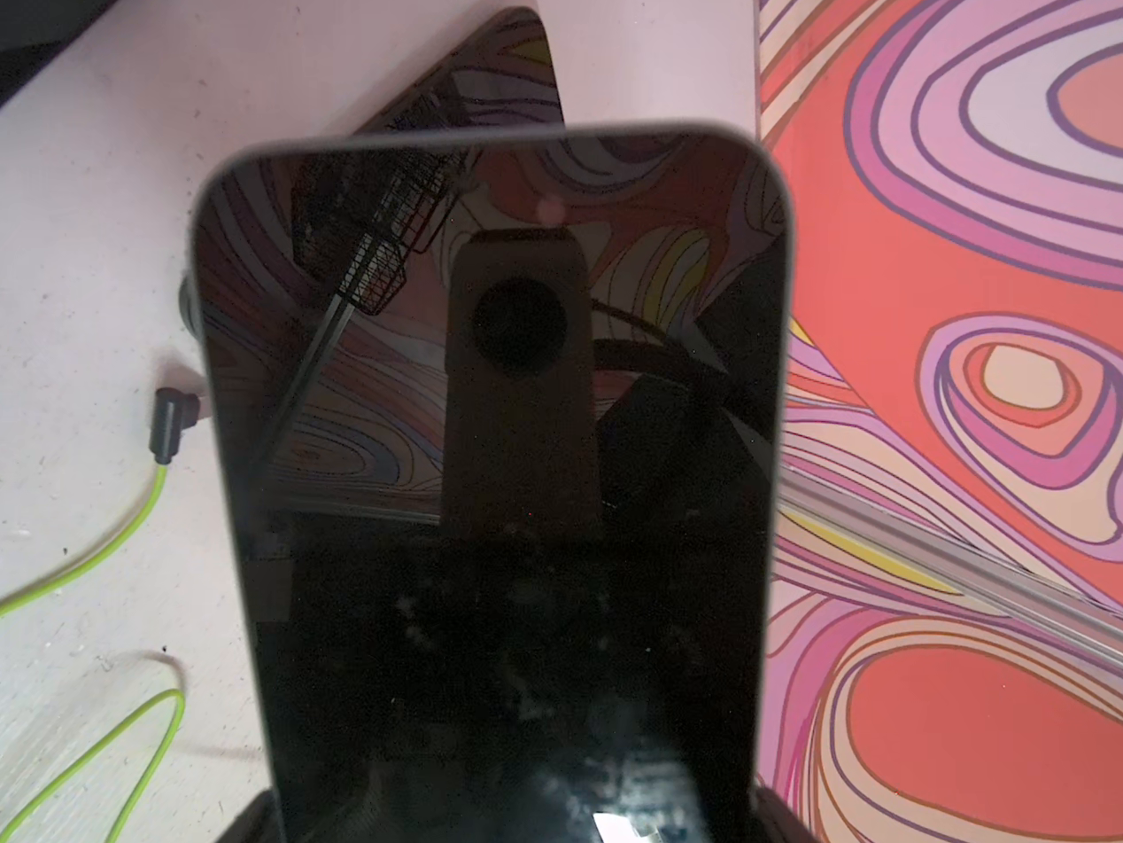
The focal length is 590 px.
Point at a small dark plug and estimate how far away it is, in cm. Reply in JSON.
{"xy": [175, 404], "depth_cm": 16.4}
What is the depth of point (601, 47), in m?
0.23
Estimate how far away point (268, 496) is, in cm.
8.0
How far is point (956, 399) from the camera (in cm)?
47.8
